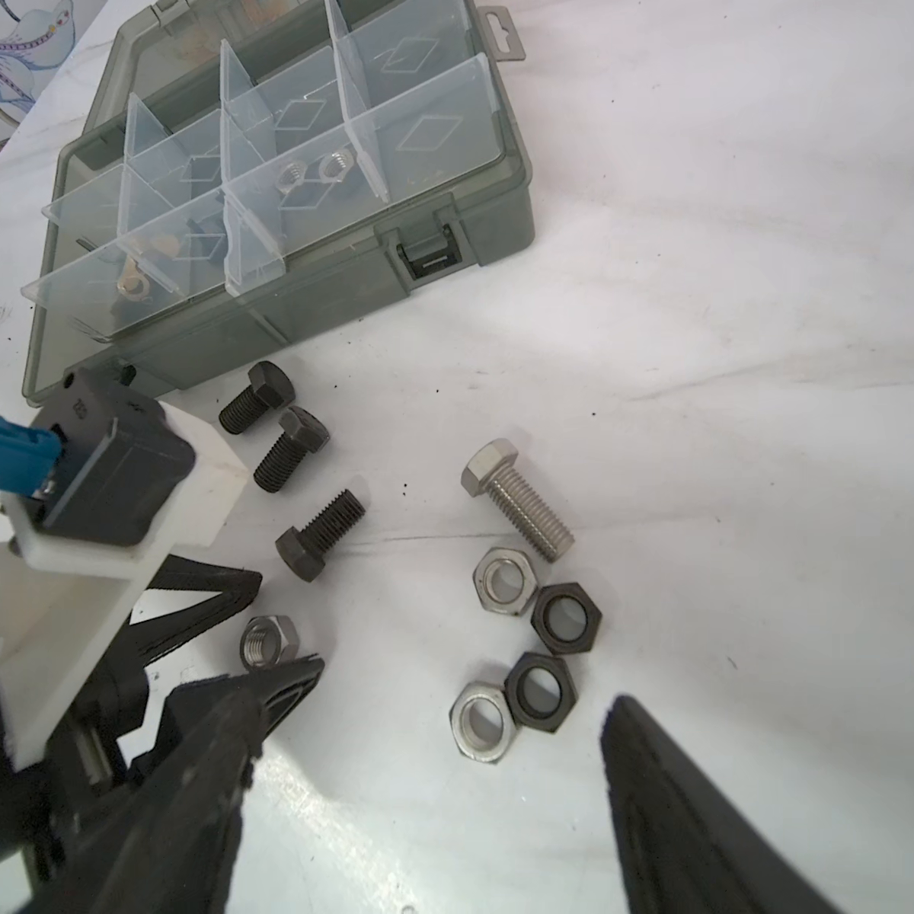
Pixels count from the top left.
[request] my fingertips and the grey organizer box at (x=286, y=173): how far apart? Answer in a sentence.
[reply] From the fingertips, the distance to the grey organizer box comes to 256 millimetres.
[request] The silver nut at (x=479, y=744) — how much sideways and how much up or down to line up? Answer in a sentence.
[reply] To line the gripper up with the silver nut at (x=479, y=744), it should move 23 millimetres right and 98 millimetres down.
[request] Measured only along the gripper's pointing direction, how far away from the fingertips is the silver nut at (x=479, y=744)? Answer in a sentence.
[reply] Measured along the approach axis, the fingertips are short of the silver nut at (x=479, y=744) by 61 millimetres.
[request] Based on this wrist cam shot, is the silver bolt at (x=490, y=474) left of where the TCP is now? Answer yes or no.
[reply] no
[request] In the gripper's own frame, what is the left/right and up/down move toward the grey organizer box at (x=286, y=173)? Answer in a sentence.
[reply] In gripper coordinates, pointing the fingers straight at the grey organizer box at (x=286, y=173) calls for a shift of 67 millimetres left and 80 millimetres up.
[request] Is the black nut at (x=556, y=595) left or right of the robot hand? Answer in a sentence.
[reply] With respect to the fingers, the black nut at (x=556, y=595) is located on the right.
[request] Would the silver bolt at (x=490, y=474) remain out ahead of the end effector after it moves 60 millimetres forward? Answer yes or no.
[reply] yes
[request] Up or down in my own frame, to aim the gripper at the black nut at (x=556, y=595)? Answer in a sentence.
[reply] For pointing at the black nut at (x=556, y=595), the required vertical shift in the tool frame is down.
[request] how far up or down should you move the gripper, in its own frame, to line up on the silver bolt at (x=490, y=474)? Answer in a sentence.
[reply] The TCP, moving up or down in the end effector's frame to center on the silver bolt at (x=490, y=474), needs to go 21 millimetres down.
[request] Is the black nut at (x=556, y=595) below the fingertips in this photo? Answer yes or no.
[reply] No.
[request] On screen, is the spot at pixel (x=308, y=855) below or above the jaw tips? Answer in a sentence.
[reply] In the image, the spot at pixel (x=308, y=855) is below the jaw tips.
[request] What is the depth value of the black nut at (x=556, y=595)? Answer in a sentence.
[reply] The depth of the black nut at (x=556, y=595) is 193 millimetres.
